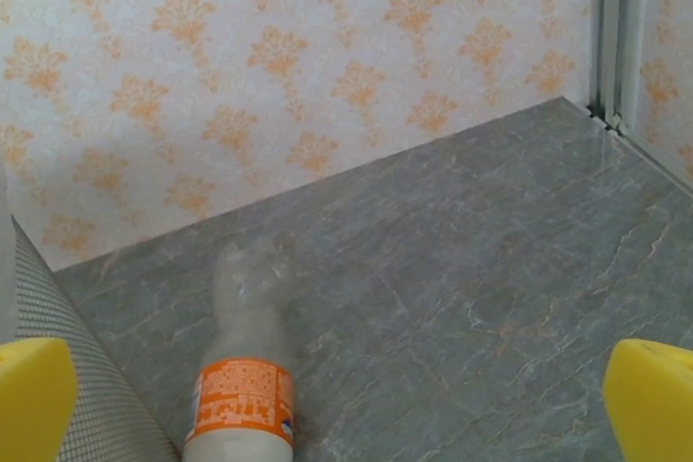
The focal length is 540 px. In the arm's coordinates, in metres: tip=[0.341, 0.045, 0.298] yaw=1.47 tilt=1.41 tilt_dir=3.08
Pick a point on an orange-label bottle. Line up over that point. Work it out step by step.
Orange-label bottle: pixel (244, 413)
Spot straight below the gripper: below the picture
Offset right in the picture: about -0.121 m
Offset up in the picture: about 0.126 m
Picture right, in the arm's axes = (cos(yaw), sin(yaw)) = (cos(1.47), sin(1.47)) = (0.101, 0.995)
Picture up, in the arm's axes = (-sin(yaw), cos(yaw)) = (-0.995, 0.101)
Move = offset right * picture right + offset up * picture up = -0.121 * (0.101, 0.995) + 0.126 * (-0.995, 0.101) = (-0.138, -0.108) m
Target = tip + move = (0.341, 0.045) + (-0.138, -0.108) = (0.203, -0.063) m
Length of the move = sqrt((-0.138)^2 + (-0.108)^2) = 0.175 m
Lined up before moving (within 0.02 m)? 0.175 >= 0.02, so no
